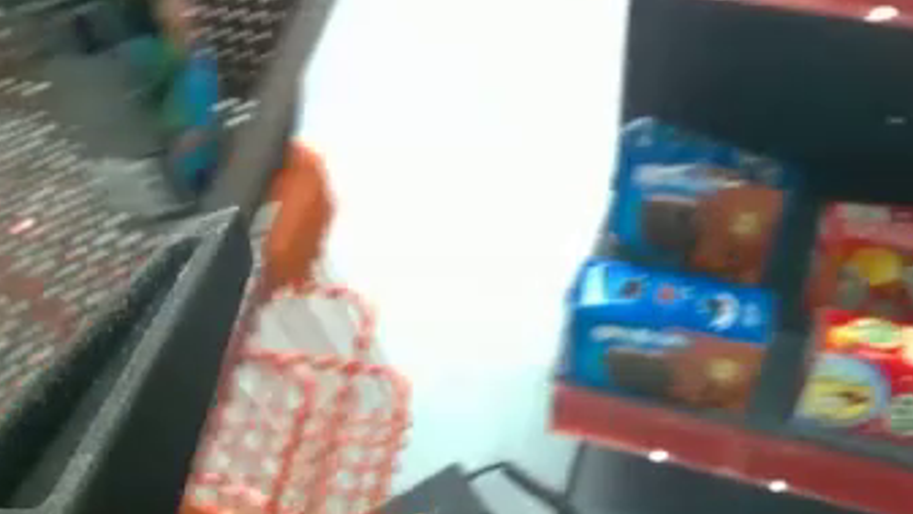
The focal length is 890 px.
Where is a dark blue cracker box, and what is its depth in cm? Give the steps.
Position in the image: (669, 330)
Edge pixels: (570, 316), (762, 356)
Apparent size = sqrt((762 - 570)^2 + (356 - 316)^2) = 196 px
True size ≈ 12.6 cm
Distance = focal length * true size / apparent size = 890 * 12.6 / 196 = 57.2 cm
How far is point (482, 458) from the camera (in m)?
1.06
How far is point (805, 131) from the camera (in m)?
0.65
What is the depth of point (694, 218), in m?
0.67
